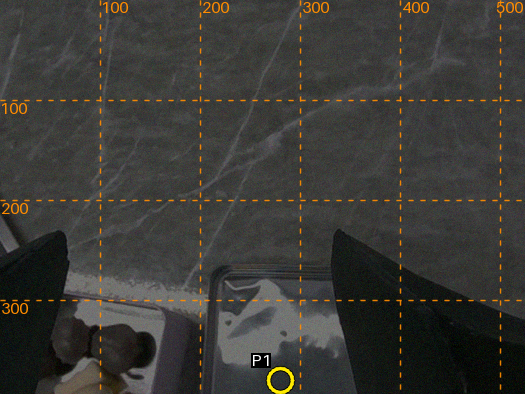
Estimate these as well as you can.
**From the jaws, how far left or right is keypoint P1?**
right by 4.7 centimeters

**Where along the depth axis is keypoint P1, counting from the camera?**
29.2 centimeters

